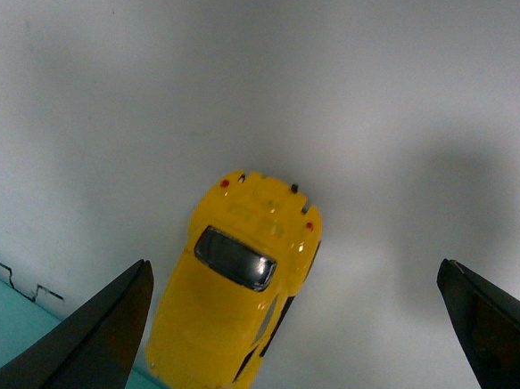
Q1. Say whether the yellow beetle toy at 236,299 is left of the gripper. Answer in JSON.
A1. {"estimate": true}

